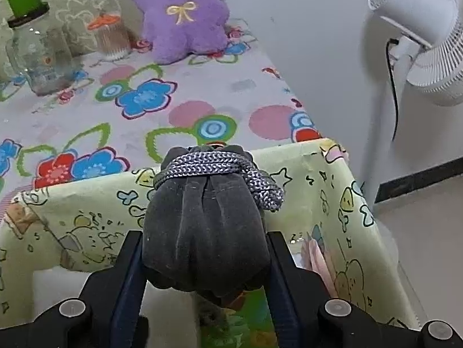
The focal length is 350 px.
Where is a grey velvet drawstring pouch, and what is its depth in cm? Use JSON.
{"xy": [205, 239], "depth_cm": 10.6}
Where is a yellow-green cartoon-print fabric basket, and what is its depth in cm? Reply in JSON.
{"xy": [75, 224], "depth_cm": 20.5}
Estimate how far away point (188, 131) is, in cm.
38.0
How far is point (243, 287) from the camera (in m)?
0.104
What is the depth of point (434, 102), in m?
0.557
